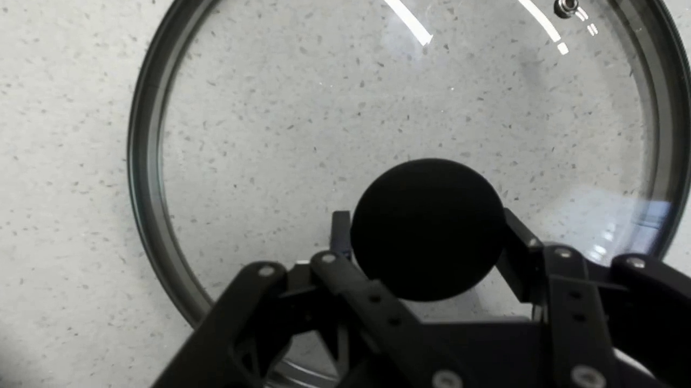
Query: Give the depth of the point at (526, 135) relative to the camera. Reply in plain English.
Result: Around 206 mm.
Query: Calculate the distance from the point at (530, 351) to the point at (116, 27). Reply in plain English.
Result: I get 215 mm.
Query: Looking at this photo, what's the depth of the point at (530, 351)? Reply in plain English.
Result: Somewhere near 84 mm.
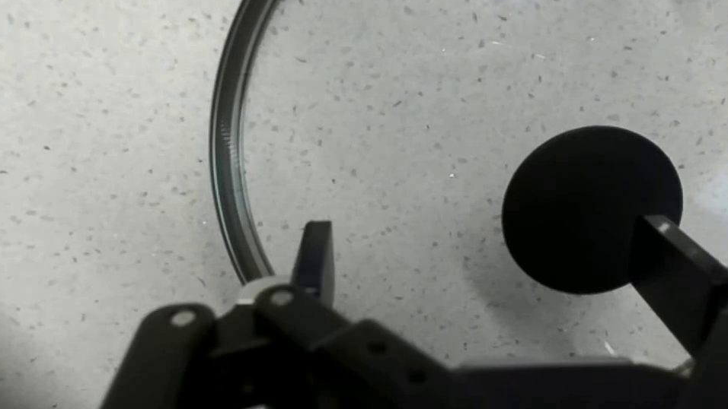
Query: Give the depth of the point at (200, 129) relative to the camera. Reply in plain English.
Result: Around 241 mm.
Query: Calculate the distance from the point at (312, 322) to the point at (14, 281). Reply in plain English.
Result: I get 223 mm.
Query: Looking at this photo, what's the depth of the point at (14, 281)? Reply in plain English.
Result: Somewhere near 266 mm.
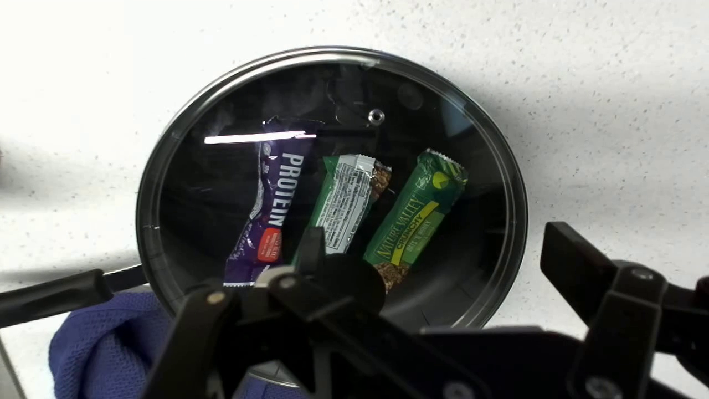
Query: Give the depth of the point at (140, 369) relative to the camera. Reply in plain English.
Result: Around 360 mm.
Query: Calculate the distance from the point at (508, 149) to the point at (615, 100). Reply in plain English.
Result: I get 129 mm.
Query: Looking at this photo, what's the depth of the point at (2, 200)? Reply in plain English.
Result: Somewhere near 333 mm.
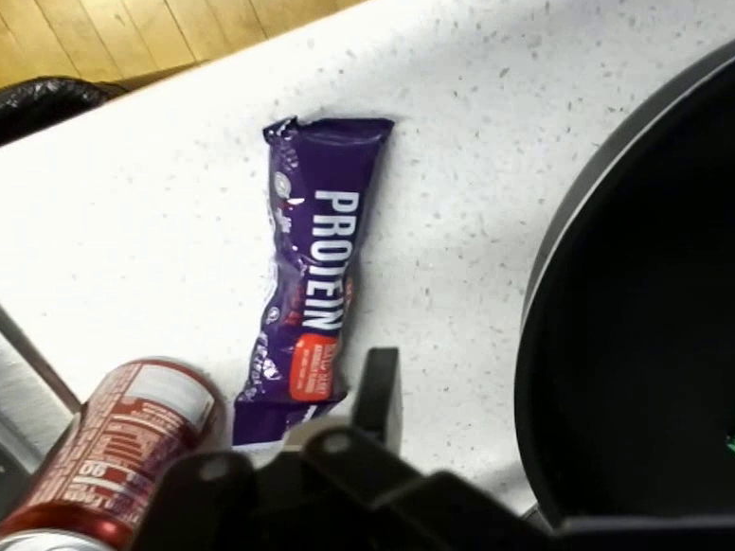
Query: Give the depth of the point at (210, 56) relative to the camera. Reply in plain English.
Result: Around 1115 mm.
Query: Calculate the distance from the point at (73, 300) to the point at (90, 17). Reply in plain English.
Result: I get 931 mm.
Query: Looking at this photo, what's the depth of the point at (309, 387)? Reply in plain English.
Result: Somewhere near 294 mm.
